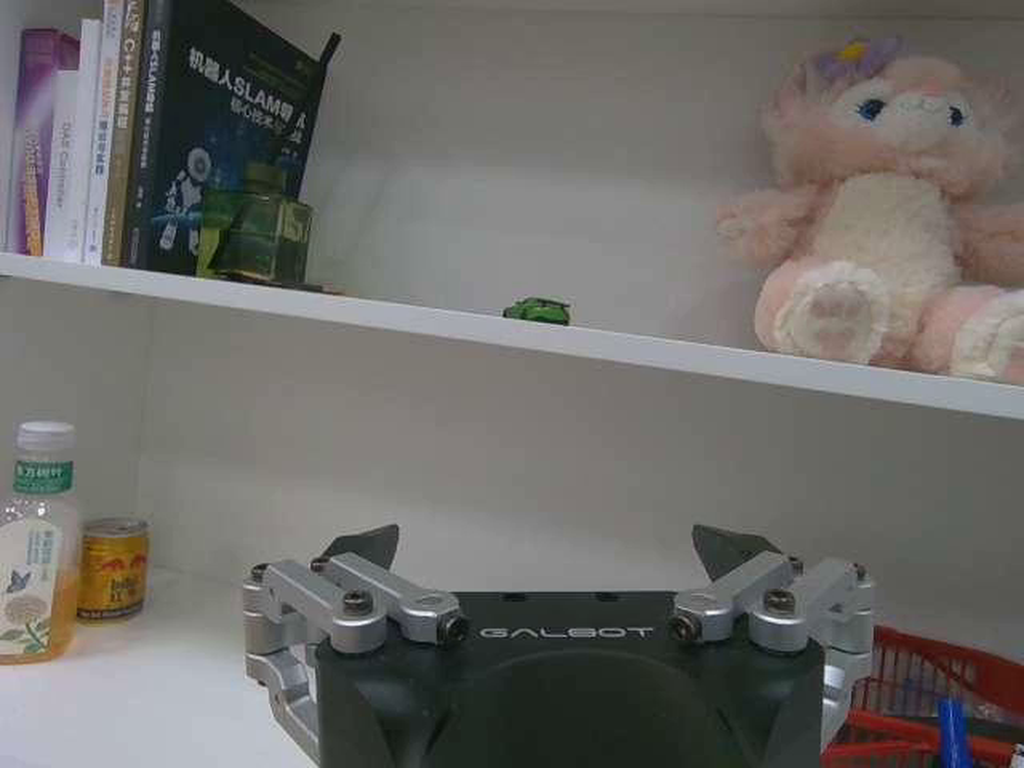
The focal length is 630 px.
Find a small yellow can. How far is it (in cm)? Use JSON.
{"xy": [116, 548], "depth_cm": 61.2}
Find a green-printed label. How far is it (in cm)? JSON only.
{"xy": [40, 479], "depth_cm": 53.3}
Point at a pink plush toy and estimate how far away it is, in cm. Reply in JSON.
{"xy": [880, 247], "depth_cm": 44.5}
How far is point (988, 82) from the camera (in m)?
0.487
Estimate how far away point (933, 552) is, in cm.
57.7
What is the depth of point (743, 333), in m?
0.604
